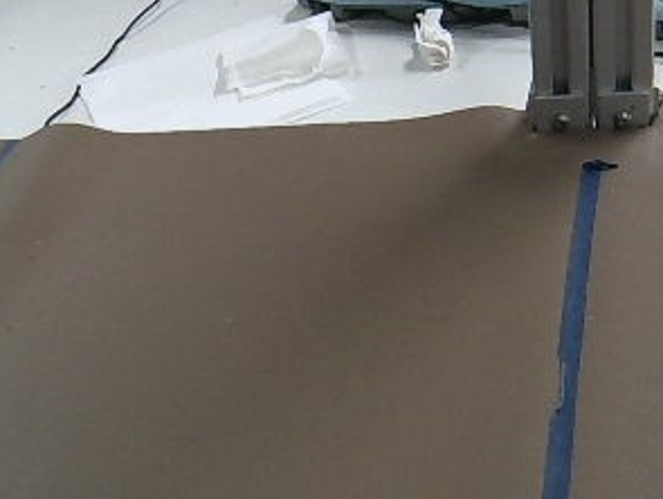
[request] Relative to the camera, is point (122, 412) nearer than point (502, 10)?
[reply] Yes
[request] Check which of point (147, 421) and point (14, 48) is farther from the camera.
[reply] Point (14, 48)
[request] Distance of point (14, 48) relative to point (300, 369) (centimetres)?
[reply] About 78.3 centimeters
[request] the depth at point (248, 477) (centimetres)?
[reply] About 44.6 centimeters
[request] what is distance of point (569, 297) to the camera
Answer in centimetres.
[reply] About 50.0 centimeters
